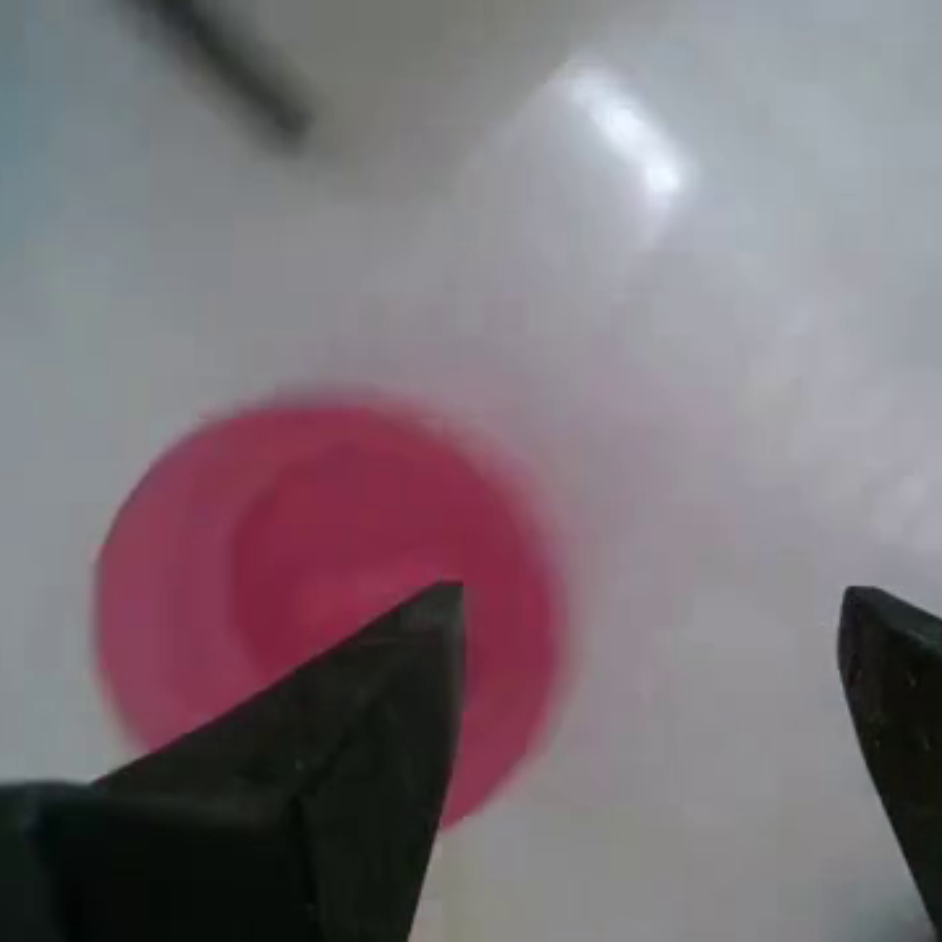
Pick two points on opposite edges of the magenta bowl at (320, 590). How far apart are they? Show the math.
Actual size ≈ 14.0 cm
Edges: (111, 534), (560, 649)
Size in pixels = √((560 - 111)² + (649 - 534)²) = 463 px
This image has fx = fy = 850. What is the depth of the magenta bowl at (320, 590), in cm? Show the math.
Depth = focal length · actual size / size in pixels = 850 · 14.0 / 463 = 25.7 cm
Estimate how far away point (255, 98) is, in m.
0.24
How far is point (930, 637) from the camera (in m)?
0.09
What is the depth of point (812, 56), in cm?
23.8
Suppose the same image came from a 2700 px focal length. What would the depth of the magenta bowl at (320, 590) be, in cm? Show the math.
Depth = focal length · actual size / size in pixels = 2700 · 14.0 / 463 = 81.6 cm
